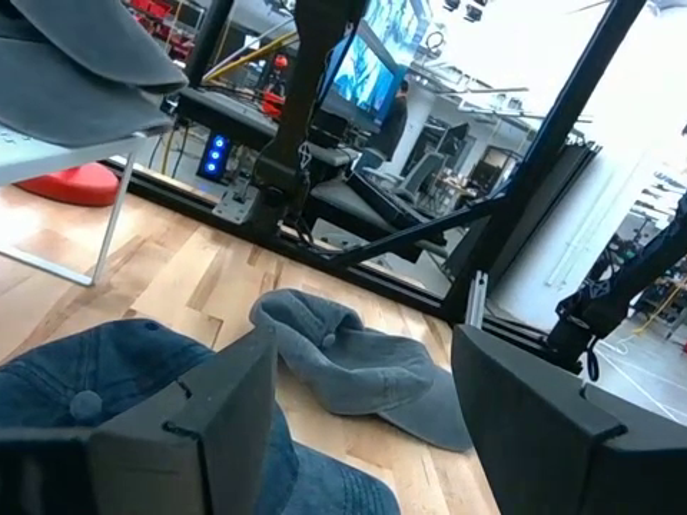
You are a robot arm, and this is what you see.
farther from lens, pixel <458, 318> or pixel <291, 173> = pixel <458, 318>
range pixel <458, 318> to pixel <105, 345> = 77.5 cm
pixel <105, 345> vs pixel <168, 273> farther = pixel <168, 273>
pixel <168, 273> → pixel <98, 65> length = 30.6 cm
